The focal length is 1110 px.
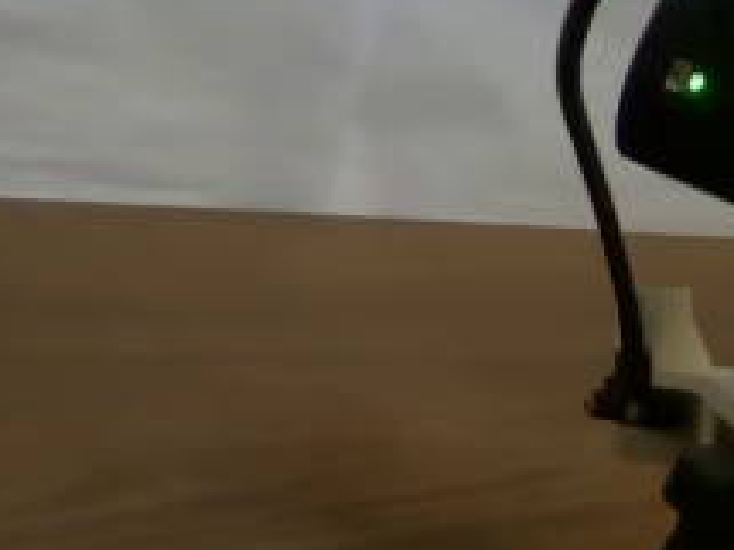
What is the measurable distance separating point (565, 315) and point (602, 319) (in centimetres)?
2.3

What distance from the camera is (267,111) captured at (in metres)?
0.654

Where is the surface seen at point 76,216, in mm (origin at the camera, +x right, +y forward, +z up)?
(-165, 620, 33)

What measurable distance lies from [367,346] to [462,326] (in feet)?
0.230

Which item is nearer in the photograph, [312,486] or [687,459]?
[687,459]

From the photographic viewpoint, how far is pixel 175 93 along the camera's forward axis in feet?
2.066

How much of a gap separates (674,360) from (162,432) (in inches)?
8.34

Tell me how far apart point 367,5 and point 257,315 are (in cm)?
19.9

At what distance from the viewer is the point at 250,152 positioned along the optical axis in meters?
0.662

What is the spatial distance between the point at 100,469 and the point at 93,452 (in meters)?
0.011

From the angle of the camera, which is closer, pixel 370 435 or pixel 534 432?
pixel 370 435

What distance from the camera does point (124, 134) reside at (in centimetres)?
63.0

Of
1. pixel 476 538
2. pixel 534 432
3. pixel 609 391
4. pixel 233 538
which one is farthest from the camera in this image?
pixel 534 432

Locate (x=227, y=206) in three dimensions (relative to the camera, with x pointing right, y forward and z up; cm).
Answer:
(-8.6, 67.4, 4.1)

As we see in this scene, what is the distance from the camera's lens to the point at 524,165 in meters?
0.730

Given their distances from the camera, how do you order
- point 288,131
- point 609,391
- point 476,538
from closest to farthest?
point 609,391 → point 476,538 → point 288,131

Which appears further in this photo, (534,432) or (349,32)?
(349,32)

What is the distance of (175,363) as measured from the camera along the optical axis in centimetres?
50.0

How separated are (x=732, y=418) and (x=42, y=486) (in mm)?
241

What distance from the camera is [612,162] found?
2.469ft

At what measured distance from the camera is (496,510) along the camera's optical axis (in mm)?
455

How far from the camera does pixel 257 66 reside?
25.13 inches

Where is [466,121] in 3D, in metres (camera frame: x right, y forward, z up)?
(0.059, 0.701, 0.093)
